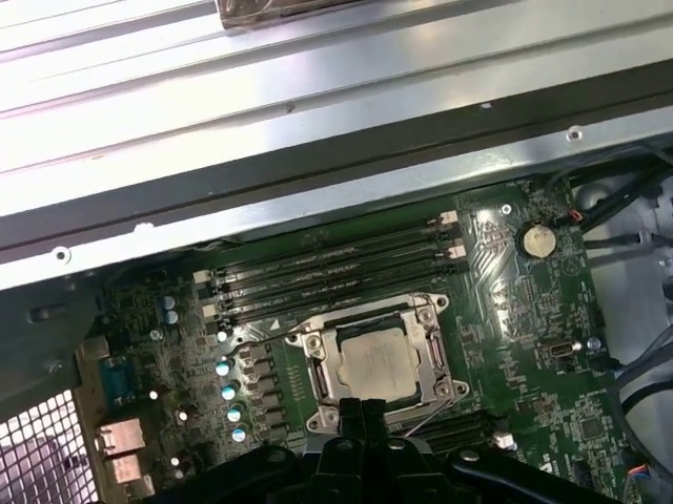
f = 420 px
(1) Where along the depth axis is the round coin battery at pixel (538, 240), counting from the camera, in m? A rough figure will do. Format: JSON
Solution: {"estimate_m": 0.25}
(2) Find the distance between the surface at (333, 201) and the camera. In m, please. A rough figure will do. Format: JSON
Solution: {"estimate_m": 0.11}
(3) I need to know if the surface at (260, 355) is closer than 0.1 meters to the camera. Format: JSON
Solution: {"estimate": false}
